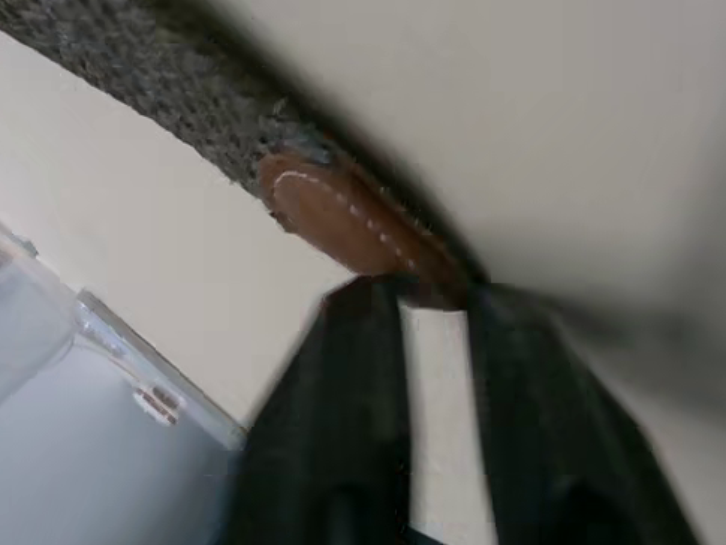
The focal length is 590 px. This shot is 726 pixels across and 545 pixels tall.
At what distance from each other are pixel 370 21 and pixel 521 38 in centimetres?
2.0

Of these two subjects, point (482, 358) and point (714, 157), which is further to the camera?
point (482, 358)

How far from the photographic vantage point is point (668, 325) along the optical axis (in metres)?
0.076

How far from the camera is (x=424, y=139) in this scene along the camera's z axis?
0.263 feet

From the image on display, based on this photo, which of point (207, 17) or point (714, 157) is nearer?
point (714, 157)

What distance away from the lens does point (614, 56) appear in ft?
0.182

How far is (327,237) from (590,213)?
4.0cm

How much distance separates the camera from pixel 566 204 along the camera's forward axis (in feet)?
0.237

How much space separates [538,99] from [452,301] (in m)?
0.035

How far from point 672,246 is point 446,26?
0.036 m

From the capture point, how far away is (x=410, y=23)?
0.223 ft

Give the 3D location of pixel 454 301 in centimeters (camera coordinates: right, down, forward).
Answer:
(1.4, 0.4, 8.9)

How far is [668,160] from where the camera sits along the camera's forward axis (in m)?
0.059

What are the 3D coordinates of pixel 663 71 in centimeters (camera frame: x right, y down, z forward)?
(2.8, -1.9, 5.4)

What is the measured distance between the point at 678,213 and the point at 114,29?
7.7 centimetres

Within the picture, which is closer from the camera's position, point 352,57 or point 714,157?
point 714,157

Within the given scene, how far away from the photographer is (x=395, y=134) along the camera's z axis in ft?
0.272

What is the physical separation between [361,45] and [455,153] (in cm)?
1.8

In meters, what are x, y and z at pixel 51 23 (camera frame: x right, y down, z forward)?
(-0.046, -0.037, 0.089)

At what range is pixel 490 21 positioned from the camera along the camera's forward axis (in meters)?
0.061

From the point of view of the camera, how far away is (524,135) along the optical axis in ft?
0.225
